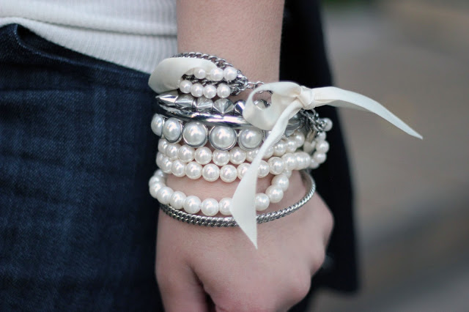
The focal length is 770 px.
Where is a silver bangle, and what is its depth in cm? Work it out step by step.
Location: (231, 220)
Edge pixels: (165, 213), (312, 195)
Size in the image = √((312 − 165)² + (213 − 195)²) = 148 px
Actual size ≈ 6.6 cm
Depth = focal length × actual size / size in the image = 770 × 6.6 / 148 = 34.3 cm
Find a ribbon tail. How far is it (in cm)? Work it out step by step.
Location: (360, 105)
Edge pixels: (314, 88), (422, 137)
Size in the image = √((422 − 314)² + (137 − 88)²) = 119 px
Actual size ≈ 5.3 cm
Depth = focal length × actual size / size in the image = 770 × 5.3 / 119 = 34.3 cm
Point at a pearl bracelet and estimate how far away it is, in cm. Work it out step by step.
Location: (212, 203)
Edge pixels: (152, 195), (283, 195)
Size in the image = 283 − 152 = 131 px
Actual size ≈ 5.8 cm
Depth = focal length × actual size / size in the image = 770 × 5.8 / 131 = 34.1 cm
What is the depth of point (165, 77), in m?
0.339
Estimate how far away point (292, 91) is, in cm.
33.4
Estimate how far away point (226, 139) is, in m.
0.331
